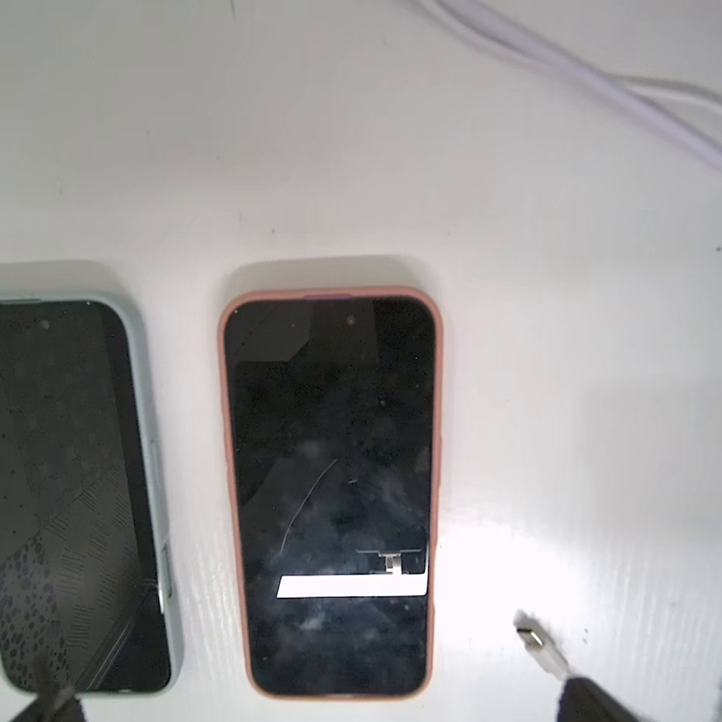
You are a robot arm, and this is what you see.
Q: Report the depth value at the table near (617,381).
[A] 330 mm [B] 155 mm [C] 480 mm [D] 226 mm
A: [B]
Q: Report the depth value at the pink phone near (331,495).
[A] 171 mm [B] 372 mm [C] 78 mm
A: [A]
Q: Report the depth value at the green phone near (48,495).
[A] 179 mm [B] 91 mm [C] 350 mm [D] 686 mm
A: [A]
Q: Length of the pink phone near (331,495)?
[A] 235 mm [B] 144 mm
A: [B]
